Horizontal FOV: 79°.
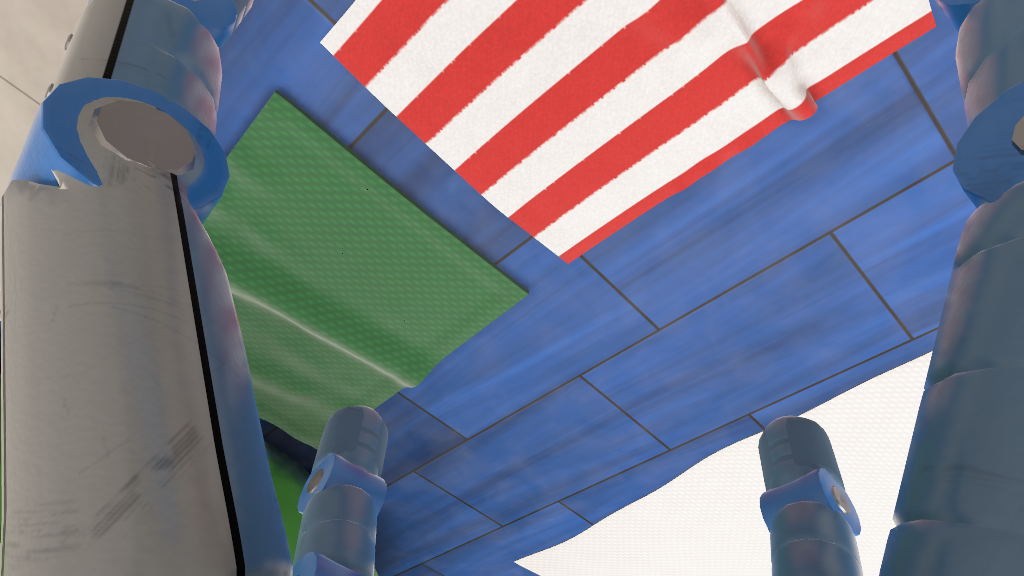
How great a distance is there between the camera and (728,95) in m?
0.36

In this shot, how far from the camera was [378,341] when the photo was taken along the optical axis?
50.4cm

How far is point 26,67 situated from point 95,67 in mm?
1466

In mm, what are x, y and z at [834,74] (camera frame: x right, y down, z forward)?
(183, -121, 353)

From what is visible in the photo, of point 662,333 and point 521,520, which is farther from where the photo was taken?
point 521,520

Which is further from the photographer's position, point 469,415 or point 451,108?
point 469,415

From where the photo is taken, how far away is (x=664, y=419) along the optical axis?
21.71 inches

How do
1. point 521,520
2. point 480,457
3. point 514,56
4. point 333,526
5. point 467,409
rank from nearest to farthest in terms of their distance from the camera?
point 333,526
point 514,56
point 467,409
point 480,457
point 521,520

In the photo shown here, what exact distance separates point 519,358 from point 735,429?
207 millimetres

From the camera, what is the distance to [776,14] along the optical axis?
0.34m

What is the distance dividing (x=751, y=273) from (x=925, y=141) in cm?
13.1

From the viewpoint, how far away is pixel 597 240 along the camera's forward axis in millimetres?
436

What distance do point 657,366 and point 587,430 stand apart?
0.10 metres

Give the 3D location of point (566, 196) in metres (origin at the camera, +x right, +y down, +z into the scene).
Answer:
(0.037, -0.061, 0.416)

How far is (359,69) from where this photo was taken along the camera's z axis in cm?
37.2

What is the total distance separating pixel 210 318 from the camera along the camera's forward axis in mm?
57

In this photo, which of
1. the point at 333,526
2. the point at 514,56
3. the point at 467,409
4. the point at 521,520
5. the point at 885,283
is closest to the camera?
the point at 333,526

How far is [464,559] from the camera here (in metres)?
0.73

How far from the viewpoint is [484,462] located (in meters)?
0.61

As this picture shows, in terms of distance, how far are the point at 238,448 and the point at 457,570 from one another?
776 mm

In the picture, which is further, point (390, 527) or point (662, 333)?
point (390, 527)

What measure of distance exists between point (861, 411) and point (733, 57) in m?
0.34

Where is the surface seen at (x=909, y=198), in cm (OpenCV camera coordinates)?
(25.5, -5.8, 39.9)
